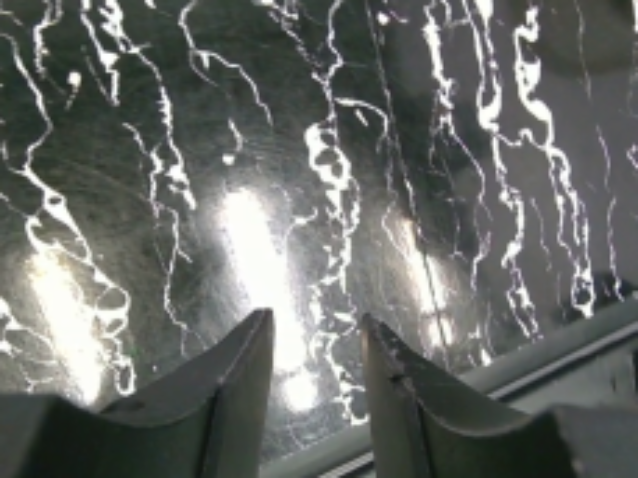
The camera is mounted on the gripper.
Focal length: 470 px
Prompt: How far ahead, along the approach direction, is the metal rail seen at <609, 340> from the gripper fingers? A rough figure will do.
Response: 134 millimetres.

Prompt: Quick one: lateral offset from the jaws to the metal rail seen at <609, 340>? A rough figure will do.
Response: 253 millimetres to the right.

